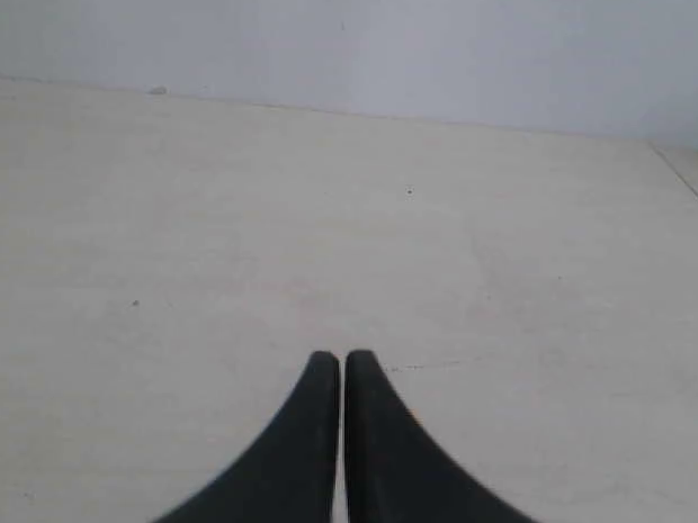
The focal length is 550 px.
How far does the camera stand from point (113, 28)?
59.2 centimetres

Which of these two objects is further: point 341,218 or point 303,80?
point 303,80

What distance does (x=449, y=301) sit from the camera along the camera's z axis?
39.8 centimetres

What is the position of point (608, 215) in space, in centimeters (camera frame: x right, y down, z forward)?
(24.2, -4.3, 52.0)

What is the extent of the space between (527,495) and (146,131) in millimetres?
476

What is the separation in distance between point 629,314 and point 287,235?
0.860ft

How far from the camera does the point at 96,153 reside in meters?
0.517

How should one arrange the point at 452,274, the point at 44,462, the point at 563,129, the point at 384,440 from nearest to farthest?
the point at 384,440
the point at 44,462
the point at 452,274
the point at 563,129

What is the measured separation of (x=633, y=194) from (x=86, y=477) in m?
0.528

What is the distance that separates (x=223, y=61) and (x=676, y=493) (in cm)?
55.8

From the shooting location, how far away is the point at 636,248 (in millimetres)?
479

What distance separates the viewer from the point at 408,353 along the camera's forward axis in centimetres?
35.4

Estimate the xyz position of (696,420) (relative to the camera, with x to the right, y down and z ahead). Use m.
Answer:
(0.207, 0.094, 0.337)

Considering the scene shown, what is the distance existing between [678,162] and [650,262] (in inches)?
9.42

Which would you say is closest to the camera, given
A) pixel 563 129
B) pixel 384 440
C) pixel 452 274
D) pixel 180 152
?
pixel 384 440

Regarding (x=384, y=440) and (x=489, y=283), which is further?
(x=489, y=283)

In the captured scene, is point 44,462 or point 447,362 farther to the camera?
point 447,362

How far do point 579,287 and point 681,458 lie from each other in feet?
0.474

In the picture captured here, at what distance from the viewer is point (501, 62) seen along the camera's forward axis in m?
0.604

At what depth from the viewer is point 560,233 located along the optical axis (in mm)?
486

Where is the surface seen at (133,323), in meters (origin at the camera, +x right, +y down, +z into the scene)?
(-0.135, 0.038, 0.350)

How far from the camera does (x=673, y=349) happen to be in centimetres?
38.4

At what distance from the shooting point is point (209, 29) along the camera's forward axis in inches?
23.16
